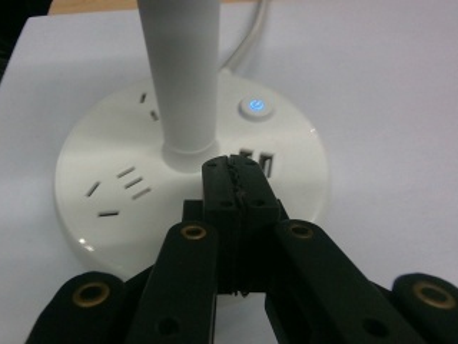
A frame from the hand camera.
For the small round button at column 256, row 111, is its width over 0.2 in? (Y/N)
Y.

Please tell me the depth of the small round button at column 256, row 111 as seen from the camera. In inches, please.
5.7

